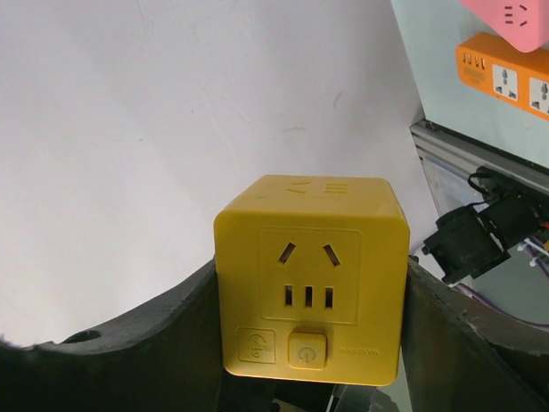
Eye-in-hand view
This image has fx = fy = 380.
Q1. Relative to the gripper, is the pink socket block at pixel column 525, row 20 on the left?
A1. No

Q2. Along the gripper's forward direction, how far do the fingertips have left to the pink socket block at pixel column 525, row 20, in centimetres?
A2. Roughly 26 cm

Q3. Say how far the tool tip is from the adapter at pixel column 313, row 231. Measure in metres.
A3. Roughly 0.03 m

